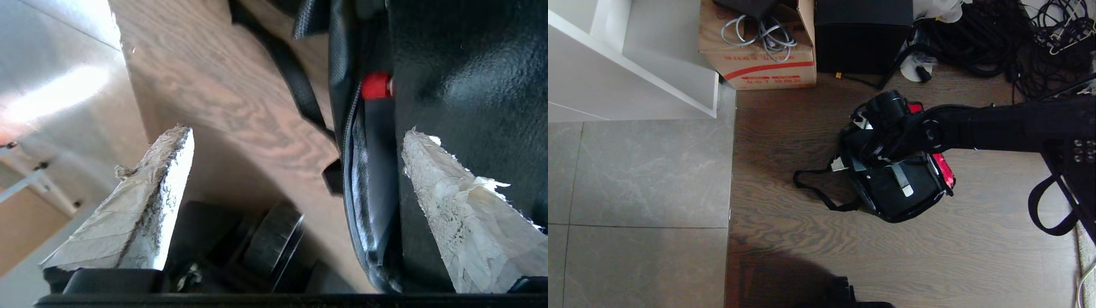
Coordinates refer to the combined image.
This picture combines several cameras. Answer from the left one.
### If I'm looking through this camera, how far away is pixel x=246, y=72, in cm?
37.1cm

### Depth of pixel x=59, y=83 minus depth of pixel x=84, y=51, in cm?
16.6cm

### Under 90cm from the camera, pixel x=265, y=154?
yes

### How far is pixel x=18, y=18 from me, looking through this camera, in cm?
59.0cm

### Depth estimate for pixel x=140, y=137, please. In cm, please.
66.4cm

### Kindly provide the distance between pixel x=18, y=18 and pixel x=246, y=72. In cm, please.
59.1cm

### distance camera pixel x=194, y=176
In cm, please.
65.5cm

